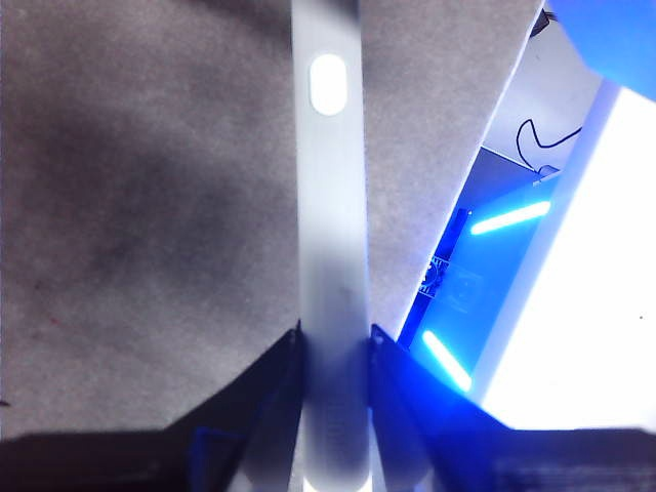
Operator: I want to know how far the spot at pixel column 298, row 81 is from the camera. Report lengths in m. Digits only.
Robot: 0.117
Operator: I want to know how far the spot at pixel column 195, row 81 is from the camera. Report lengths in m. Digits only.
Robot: 0.213
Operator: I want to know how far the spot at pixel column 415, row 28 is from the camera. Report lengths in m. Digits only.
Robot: 0.220
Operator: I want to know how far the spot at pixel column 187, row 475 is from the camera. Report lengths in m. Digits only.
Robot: 0.053
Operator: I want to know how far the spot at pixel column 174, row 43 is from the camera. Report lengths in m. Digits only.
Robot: 0.212
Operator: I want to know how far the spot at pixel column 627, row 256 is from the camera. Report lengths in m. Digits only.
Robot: 0.233
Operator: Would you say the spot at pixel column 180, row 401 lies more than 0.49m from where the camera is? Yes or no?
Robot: No
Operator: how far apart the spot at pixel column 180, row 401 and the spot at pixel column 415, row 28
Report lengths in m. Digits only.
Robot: 0.205
